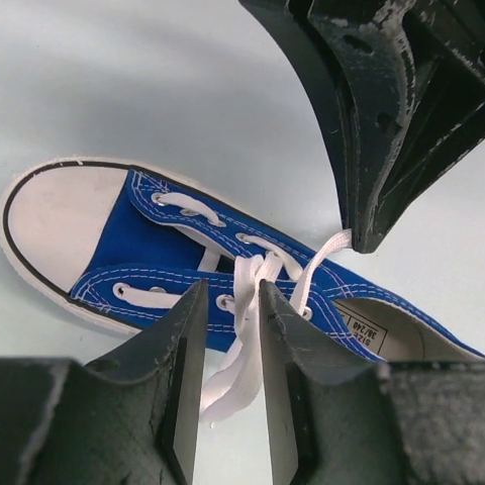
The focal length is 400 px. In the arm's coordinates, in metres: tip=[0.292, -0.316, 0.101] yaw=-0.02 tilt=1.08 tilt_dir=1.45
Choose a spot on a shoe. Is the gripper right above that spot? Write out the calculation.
Shoe: pixel (110, 236)
Spot straight below the gripper: (228, 293)
Error right in the image: about -0.051 m
Error up in the image: about 0.030 m
Image right, in the arm's axes = (cos(yaw), sin(yaw)) = (cos(-0.02), sin(-0.02)) = (1.000, -0.020)
Image up, in the arm's axes = (-sin(yaw), cos(yaw)) = (0.020, 1.000)
Move = error right * image right + error up * image up = -0.051 * (1.000, -0.020) + 0.030 * (0.020, 1.000) = (-0.050, 0.031) m
Goal = tip + move = (0.292, -0.316) + (-0.050, 0.031) = (0.242, -0.285) m
Distance to move = sqrt((-0.050)^2 + 0.031^2) = 0.059 m
Lined up (within 0.02 m)? 0.059 >= 0.02, so no
